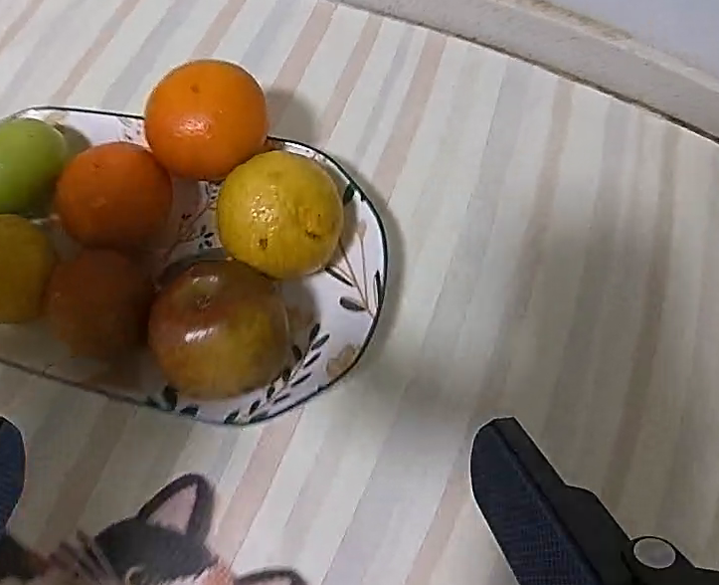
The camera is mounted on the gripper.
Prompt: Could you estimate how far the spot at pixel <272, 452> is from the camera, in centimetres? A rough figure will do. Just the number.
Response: 30

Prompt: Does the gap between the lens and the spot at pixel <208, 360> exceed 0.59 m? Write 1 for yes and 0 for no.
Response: 0

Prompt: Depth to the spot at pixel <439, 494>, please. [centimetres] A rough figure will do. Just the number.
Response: 30

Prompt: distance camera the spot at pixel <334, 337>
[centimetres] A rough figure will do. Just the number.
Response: 30

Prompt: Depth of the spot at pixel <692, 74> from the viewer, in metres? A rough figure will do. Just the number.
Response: 0.36

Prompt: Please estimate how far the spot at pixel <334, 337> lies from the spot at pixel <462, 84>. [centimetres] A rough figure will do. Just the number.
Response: 20

